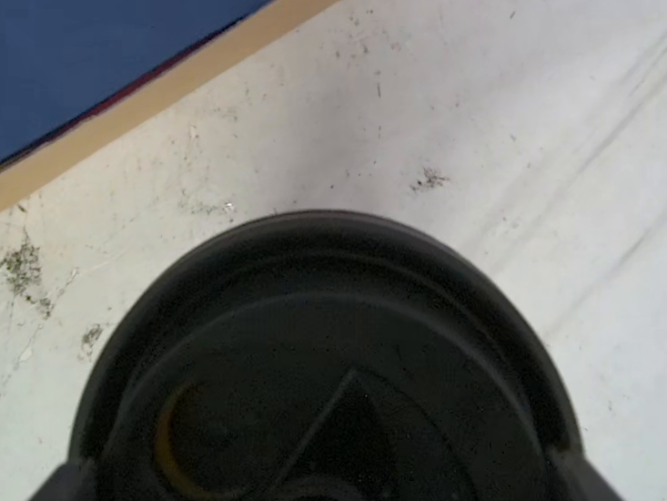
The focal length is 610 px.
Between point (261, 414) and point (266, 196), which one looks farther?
point (266, 196)

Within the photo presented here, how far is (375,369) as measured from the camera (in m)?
0.094

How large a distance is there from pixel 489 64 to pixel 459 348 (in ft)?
0.516

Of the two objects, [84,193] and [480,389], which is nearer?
[480,389]

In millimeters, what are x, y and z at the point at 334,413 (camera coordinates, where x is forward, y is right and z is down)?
(95, 0, 21)

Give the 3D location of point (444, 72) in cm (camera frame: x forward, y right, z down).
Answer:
(22.5, 4.1, -6.3)

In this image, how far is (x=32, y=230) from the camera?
233 mm

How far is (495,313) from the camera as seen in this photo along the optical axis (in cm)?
10.4

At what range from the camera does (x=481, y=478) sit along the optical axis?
0.309 feet

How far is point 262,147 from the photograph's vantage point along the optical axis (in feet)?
0.750

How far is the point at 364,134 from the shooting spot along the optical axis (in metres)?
0.228

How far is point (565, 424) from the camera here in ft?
0.341

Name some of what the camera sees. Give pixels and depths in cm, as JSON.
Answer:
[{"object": "black lid", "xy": [322, 464], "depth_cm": 9.5}]

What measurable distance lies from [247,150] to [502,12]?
0.108 metres

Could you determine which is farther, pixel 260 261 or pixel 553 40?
pixel 553 40

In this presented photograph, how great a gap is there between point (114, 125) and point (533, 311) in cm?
16.3

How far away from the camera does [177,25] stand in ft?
0.566

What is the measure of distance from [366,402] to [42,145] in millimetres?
135
